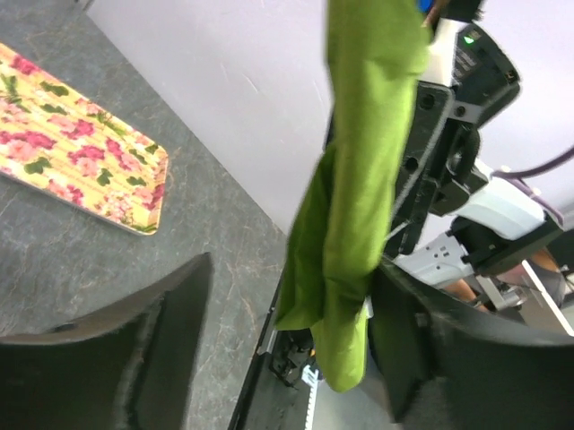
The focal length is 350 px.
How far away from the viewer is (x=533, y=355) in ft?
0.152

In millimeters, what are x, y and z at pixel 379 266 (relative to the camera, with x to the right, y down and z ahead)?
(31, 18, 125)

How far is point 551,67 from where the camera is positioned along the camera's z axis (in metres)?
0.655

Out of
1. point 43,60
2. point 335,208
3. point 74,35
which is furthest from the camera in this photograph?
point 74,35

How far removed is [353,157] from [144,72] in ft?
2.717

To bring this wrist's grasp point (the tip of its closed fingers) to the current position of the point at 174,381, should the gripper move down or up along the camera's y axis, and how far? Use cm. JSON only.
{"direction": "down", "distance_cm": 2.9}

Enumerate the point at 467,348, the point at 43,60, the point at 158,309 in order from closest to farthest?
1. the point at 467,348
2. the point at 158,309
3. the point at 43,60

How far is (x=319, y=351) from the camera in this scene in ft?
0.545

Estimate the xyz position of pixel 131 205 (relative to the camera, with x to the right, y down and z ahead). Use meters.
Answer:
(-0.241, -0.016, 0.526)

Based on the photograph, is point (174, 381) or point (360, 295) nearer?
point (174, 381)

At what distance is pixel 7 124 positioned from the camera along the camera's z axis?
17.23 inches

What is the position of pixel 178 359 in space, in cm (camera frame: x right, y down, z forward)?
(-3.4, 4.2, 10.3)

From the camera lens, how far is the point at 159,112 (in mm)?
731

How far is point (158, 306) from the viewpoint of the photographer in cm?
9.0

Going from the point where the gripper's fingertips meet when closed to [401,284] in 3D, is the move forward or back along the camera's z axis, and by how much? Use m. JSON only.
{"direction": "back", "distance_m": 0.044}

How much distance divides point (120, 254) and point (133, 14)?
563mm

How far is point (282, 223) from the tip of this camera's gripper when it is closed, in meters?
0.745

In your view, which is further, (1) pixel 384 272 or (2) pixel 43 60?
(2) pixel 43 60

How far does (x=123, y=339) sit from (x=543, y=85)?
841 millimetres

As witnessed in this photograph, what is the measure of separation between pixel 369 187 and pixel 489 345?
5.6 centimetres

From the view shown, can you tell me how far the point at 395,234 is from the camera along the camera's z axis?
0.695ft

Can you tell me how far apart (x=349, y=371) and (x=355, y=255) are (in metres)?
0.069

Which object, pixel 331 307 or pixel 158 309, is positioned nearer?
pixel 158 309

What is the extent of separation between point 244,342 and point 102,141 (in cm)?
38.9

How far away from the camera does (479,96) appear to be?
0.789 ft

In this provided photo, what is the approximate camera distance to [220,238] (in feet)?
2.160

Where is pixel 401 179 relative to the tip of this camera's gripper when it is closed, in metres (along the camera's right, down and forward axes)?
(0.056, -0.037, 0.027)
